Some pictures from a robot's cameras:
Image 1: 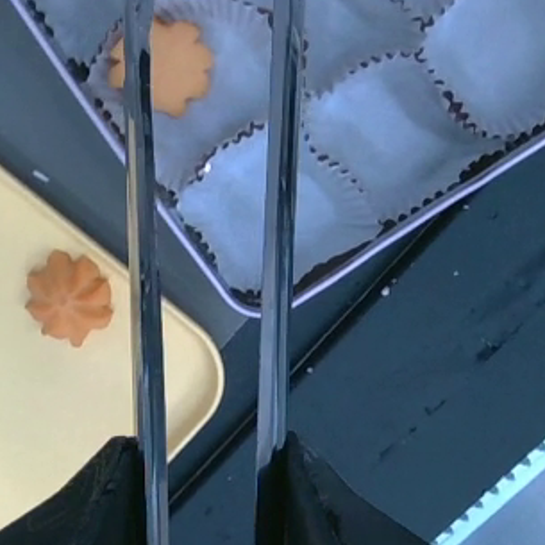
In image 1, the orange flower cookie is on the left.
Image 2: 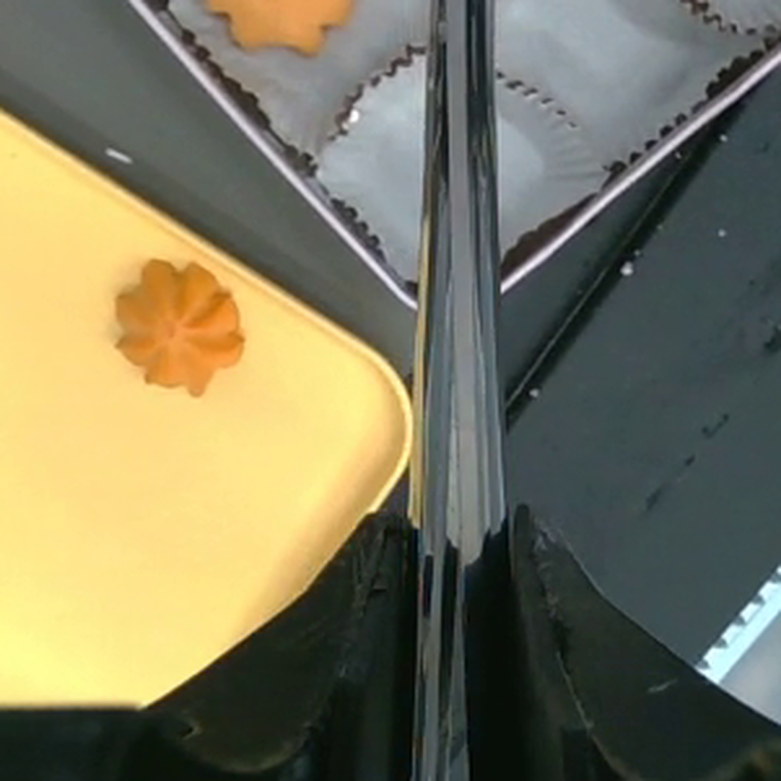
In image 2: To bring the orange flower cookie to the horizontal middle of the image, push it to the right.
